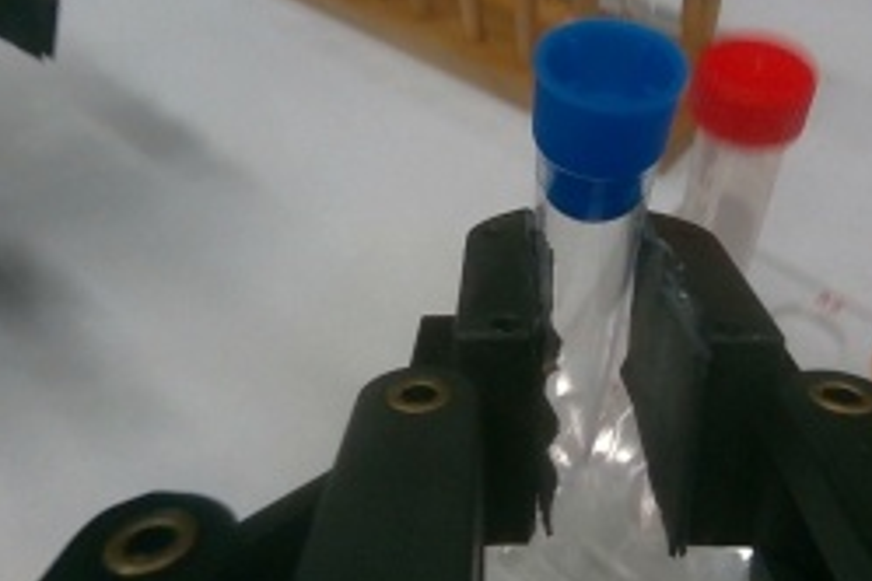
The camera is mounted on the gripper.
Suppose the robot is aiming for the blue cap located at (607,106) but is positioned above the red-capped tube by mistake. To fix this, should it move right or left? left
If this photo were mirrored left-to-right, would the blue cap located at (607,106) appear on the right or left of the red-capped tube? right
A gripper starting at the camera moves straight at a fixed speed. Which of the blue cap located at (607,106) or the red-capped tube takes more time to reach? the red-capped tube
